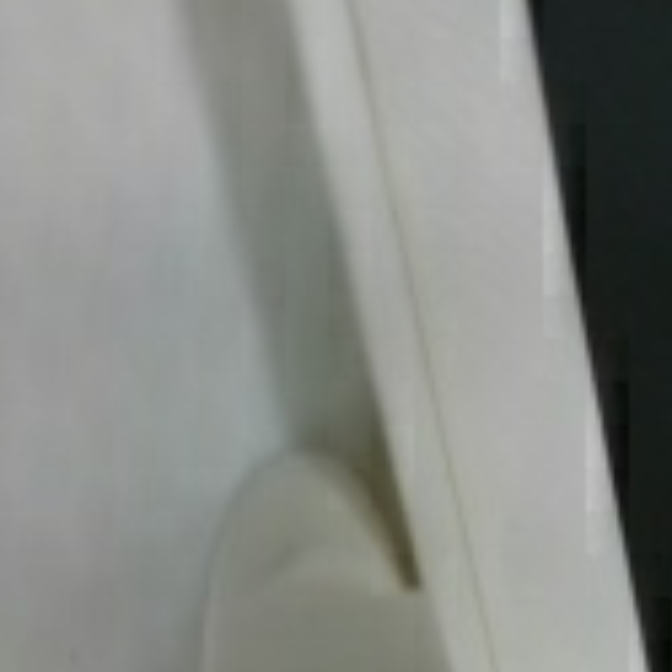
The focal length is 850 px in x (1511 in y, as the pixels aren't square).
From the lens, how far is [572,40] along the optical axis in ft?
0.47

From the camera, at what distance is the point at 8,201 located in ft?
0.44

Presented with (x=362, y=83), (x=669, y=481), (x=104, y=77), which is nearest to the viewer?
(x=362, y=83)

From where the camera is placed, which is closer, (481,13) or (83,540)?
(481,13)

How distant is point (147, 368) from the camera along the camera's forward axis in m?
0.14

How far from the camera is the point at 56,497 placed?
14.2 centimetres

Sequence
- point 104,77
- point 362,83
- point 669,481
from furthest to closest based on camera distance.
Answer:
point 669,481 → point 104,77 → point 362,83

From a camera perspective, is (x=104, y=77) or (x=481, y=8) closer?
(x=481, y=8)

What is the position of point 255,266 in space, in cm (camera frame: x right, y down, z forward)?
(-1.3, -0.7, 14.1)

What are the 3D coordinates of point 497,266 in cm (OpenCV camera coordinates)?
(2.2, -0.5, 11.9)

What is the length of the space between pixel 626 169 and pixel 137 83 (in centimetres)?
8.2

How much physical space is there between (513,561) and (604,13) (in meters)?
0.06

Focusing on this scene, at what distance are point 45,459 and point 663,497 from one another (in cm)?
10.9

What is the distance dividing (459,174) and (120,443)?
0.207ft

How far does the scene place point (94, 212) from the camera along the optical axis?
0.449ft

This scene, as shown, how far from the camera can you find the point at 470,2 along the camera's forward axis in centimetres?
11.4

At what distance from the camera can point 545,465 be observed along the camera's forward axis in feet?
0.40

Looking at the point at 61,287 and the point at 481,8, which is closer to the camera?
the point at 481,8

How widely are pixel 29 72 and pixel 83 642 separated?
0.180ft

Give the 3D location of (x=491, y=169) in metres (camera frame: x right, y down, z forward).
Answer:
(0.021, -0.013, 0.117)

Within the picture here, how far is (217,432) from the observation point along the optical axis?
0.470ft

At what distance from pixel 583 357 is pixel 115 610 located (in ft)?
0.27

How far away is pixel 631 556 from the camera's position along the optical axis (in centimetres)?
15.7
